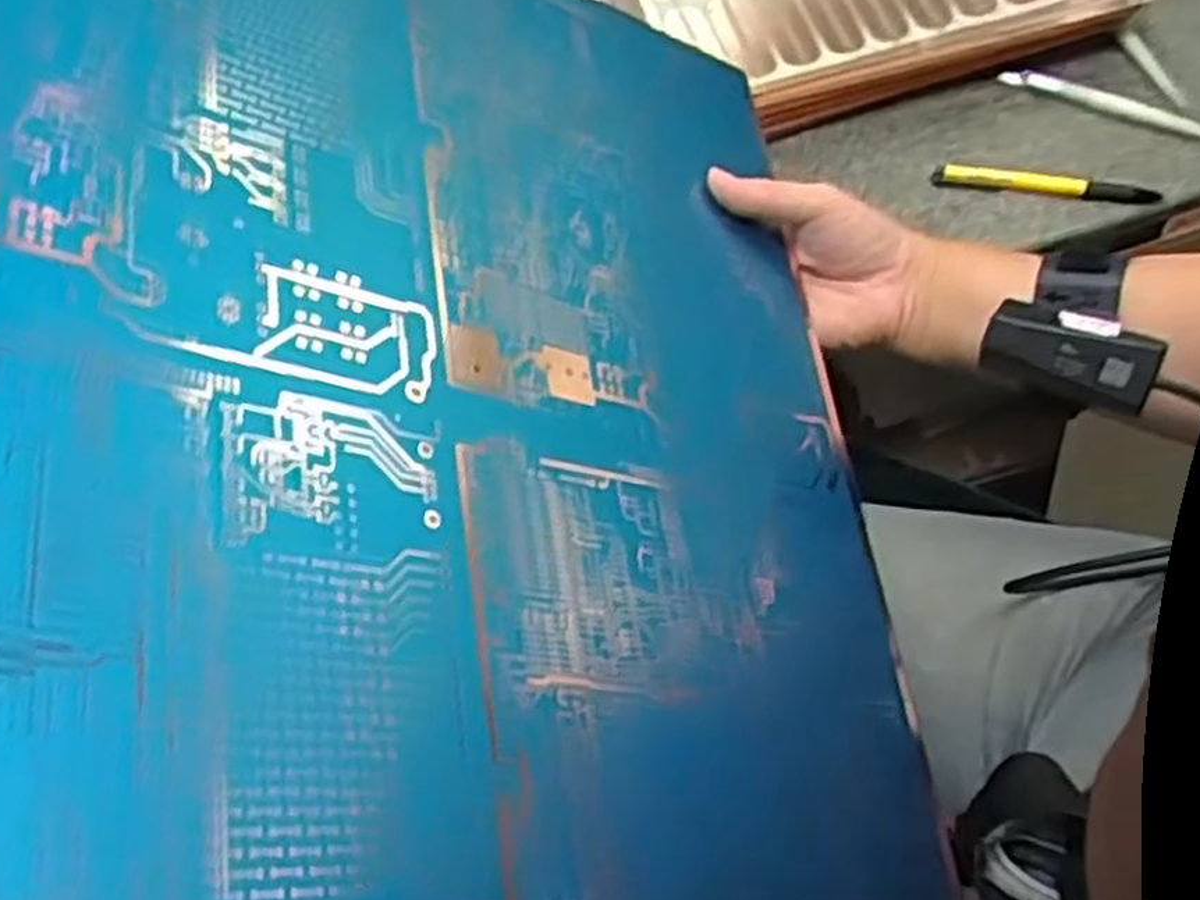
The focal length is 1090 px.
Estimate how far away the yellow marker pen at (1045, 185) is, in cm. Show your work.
Edges: (931, 174), (1162, 196)
Real size parallel to the image plane ≈ 14.4 cm
Size in pixels = √((1162 - 931)² + (196 - 174)²) = 232 px
Depth = focal length · real size / size in pixels = 1090 · 14.4 / 232 = 67.7 cm
